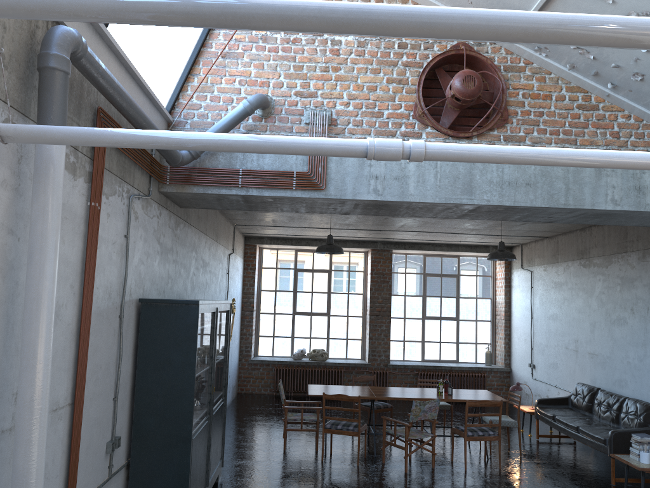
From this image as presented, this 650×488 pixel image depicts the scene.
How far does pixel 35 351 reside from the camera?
2882 mm

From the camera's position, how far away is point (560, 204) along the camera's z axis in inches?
240

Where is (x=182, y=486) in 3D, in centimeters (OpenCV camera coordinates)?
(-131, 222, 516)

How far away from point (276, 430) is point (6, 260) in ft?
25.7

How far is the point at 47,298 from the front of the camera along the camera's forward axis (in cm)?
293

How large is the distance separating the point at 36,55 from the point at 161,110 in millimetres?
2509

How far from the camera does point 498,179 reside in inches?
240

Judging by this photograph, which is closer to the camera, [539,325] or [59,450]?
[59,450]

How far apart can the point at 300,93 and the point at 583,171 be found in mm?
3205

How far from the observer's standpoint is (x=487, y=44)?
6.35 m

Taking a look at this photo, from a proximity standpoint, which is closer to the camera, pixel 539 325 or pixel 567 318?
pixel 567 318

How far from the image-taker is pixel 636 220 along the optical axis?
673 centimetres

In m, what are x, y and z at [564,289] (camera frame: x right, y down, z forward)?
(4.84, 0.92, 11.37)

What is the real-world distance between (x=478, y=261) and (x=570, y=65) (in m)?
9.58

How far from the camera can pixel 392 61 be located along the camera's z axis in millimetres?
6293

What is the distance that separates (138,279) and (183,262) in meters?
1.92

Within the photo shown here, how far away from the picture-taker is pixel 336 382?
543 inches

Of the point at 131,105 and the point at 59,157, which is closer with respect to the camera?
the point at 59,157

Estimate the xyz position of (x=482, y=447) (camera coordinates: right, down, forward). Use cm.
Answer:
(263, 339, 938)

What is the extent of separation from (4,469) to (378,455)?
6483 millimetres

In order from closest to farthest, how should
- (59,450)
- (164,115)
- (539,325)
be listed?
(59,450), (164,115), (539,325)

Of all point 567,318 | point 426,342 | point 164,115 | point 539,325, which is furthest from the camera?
point 426,342

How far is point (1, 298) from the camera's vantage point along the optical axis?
298cm
